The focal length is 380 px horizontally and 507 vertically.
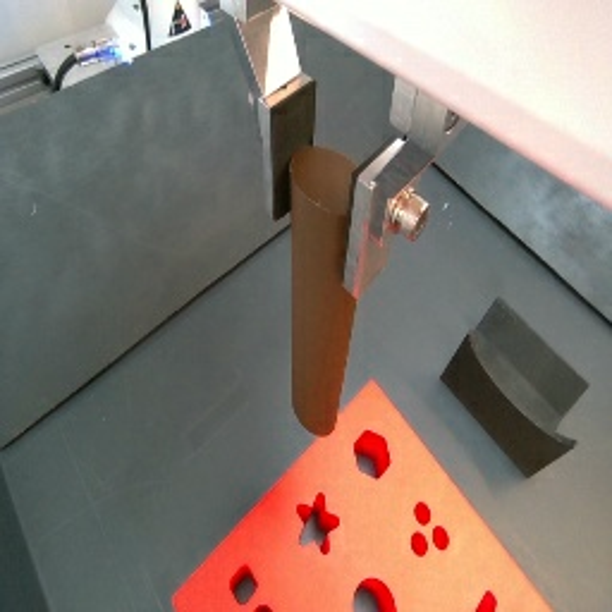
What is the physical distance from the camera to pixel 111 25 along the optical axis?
69.2 cm

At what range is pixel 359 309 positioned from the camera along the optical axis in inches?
18.69

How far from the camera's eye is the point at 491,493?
386 mm

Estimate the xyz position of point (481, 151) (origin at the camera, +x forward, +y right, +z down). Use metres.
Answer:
(0.547, 0.269, -0.173)

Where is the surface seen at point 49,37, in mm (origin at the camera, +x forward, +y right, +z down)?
(690, -465, -379)

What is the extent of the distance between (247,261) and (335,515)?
0.27 metres

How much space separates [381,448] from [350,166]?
259 mm

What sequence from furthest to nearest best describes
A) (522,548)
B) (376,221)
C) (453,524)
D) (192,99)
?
(192,99)
(522,548)
(453,524)
(376,221)

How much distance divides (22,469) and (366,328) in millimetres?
381

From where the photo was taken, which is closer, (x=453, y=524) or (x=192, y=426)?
(x=453, y=524)

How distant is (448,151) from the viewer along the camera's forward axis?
584mm

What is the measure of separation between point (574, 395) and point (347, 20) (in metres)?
0.47

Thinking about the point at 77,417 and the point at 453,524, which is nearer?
the point at 453,524

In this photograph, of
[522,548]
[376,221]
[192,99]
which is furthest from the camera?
[192,99]

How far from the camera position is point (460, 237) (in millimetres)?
544

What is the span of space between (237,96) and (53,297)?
270 millimetres

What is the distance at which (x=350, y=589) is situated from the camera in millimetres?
295

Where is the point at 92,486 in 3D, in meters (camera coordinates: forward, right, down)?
(0.360, -0.201, 0.130)

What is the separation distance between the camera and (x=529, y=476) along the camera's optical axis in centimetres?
39.3

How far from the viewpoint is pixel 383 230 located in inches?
4.86

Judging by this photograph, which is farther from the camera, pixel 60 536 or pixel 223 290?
pixel 223 290

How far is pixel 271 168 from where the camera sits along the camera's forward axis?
0.489 feet

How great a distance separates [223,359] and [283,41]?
326 mm
